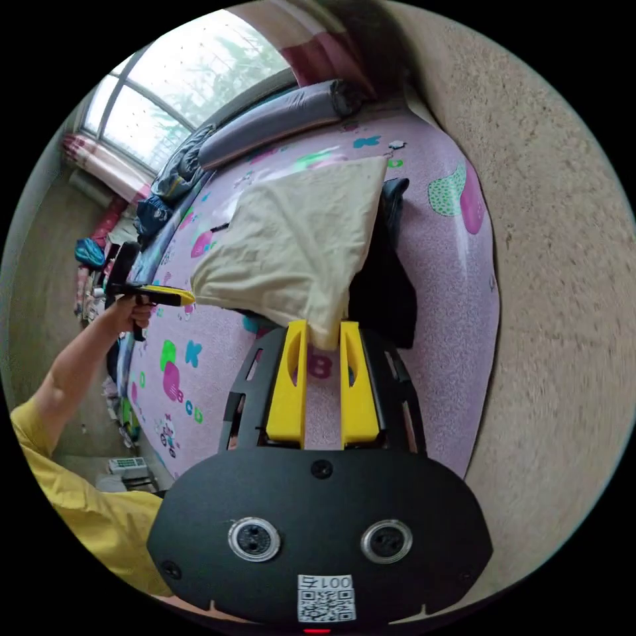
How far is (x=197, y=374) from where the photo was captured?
491 millimetres

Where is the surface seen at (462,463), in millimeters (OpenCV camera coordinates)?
(246, 239, 212)

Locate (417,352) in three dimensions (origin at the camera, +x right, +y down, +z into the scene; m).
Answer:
(0.167, 0.047, 0.297)

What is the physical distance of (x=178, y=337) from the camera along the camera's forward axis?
23.13 inches

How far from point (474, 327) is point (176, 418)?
0.87 metres

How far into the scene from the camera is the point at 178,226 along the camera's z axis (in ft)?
3.24

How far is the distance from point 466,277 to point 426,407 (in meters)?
0.25

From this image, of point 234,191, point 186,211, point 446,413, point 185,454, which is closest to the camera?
point 446,413

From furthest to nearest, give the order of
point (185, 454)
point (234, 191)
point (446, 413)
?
point (234, 191) → point (185, 454) → point (446, 413)

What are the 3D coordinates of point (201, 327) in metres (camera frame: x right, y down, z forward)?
(-0.390, 0.009, 0.537)

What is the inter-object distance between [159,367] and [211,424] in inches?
16.82

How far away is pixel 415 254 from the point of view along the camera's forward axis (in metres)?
0.33

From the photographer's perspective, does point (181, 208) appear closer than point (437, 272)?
No

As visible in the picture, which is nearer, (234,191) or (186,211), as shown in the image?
(234,191)

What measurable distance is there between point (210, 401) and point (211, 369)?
9.2 cm

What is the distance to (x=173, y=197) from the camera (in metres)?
1.00

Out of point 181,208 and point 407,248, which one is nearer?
point 407,248

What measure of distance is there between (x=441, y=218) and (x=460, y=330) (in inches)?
9.90

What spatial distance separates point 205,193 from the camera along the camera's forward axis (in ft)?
3.17

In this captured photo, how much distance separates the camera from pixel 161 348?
630mm

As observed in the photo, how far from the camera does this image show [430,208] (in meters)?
0.34

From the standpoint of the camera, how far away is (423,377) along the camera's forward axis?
0.928 ft

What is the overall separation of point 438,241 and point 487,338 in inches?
8.39
